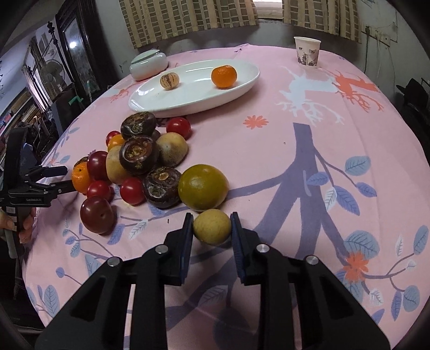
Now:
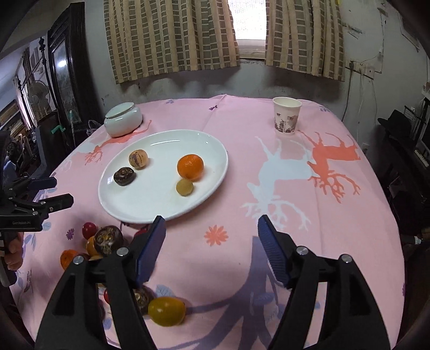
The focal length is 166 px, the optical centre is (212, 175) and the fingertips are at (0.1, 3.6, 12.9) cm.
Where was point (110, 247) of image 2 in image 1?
[141, 126]
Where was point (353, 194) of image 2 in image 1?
[378, 110]
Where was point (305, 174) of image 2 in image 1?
[332, 89]
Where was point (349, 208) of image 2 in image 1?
[377, 118]
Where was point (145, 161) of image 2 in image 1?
[177, 82]
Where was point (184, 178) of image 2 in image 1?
[217, 86]
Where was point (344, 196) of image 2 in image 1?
[370, 109]
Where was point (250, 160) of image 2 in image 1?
[278, 78]
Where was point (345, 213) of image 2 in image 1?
[374, 120]
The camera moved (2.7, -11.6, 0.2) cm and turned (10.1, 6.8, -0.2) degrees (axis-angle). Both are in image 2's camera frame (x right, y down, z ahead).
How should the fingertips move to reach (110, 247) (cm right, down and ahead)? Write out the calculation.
Same point in image 1: (141, 126)
Lens distortion: too large to triangulate
Estimated depth ≈ 16.1 cm
Right of the camera ≈ -12.6 cm
Down from the camera ≈ 8.8 cm
From the fingertips = (right, down, depth) - fingertips = (-12.6, 8.8, 16.1) - (0.1, 3.6, 12.9) = (-12.7, 5.2, 3.2) cm
Would the fingertips close on that exact spot? no
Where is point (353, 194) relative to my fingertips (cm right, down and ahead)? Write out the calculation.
Same point in image 1: (378, 110)
Lens distortion: too large to triangulate
Estimated depth ≈ 21.3 cm
Right of the camera ≈ 24.8 cm
Down from the camera ≈ 3.2 cm
From the fingertips = (right, down, depth) - fingertips = (24.8, 3.2, 21.3) - (0.1, 3.6, 12.9) = (24.7, -0.4, 8.4) cm
Would the fingertips close on that exact spot? no
